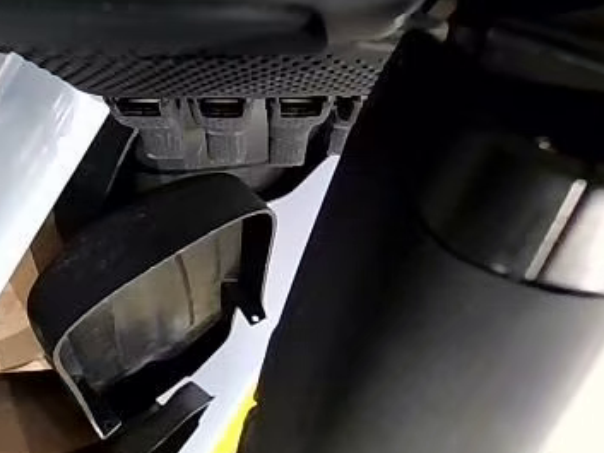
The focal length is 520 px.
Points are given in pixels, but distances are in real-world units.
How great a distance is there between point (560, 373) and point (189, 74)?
67 mm

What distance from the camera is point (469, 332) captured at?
0.06 meters

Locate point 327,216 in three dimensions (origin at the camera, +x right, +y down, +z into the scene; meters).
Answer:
(0.003, -0.001, 0.065)

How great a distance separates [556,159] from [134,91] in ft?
0.24

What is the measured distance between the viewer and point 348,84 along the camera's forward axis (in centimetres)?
8.7

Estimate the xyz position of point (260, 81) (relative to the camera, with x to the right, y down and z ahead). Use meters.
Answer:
(-0.007, -0.024, 0.085)

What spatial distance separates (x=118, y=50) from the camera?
0.06m

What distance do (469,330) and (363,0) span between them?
1.42 inches

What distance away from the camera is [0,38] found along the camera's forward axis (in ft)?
0.19

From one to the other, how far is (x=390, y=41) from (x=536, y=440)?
53 mm

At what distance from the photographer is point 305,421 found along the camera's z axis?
0.07 m

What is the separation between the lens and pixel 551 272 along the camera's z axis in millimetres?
53

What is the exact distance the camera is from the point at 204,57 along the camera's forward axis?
2.83 inches

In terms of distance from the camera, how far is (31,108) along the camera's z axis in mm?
159

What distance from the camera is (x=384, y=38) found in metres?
0.06

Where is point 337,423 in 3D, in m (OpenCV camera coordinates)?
(0.004, 0.025, 0.067)
